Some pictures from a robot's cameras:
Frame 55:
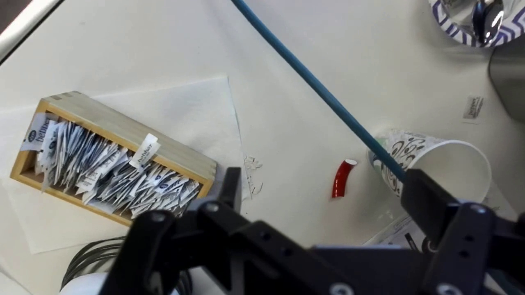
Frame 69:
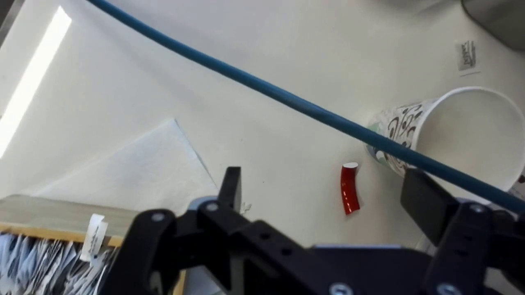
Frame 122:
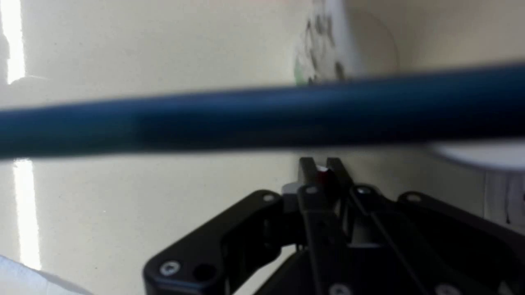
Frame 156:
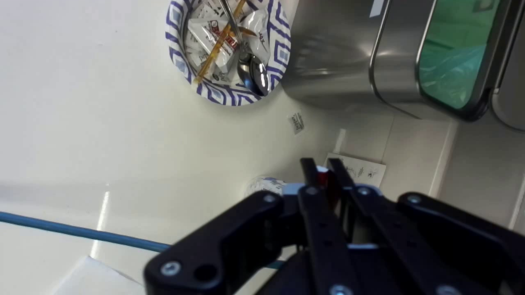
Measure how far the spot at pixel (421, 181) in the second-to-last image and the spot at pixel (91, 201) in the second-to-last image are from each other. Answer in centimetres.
19.6 cm
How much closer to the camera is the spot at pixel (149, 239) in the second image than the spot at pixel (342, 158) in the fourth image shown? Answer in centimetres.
40.8 cm
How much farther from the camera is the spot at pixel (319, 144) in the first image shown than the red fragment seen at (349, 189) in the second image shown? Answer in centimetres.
5.8 cm
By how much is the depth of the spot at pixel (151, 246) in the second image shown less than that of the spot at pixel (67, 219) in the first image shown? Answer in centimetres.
28.1 cm
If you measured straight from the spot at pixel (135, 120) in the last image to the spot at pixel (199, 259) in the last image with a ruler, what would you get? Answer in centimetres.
29.1 cm
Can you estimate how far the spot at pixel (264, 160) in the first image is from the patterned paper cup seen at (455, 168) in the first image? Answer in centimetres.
21.1 cm
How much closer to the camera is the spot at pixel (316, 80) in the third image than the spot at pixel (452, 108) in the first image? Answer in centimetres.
27.5 cm
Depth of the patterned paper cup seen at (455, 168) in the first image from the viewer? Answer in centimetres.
32.2 cm
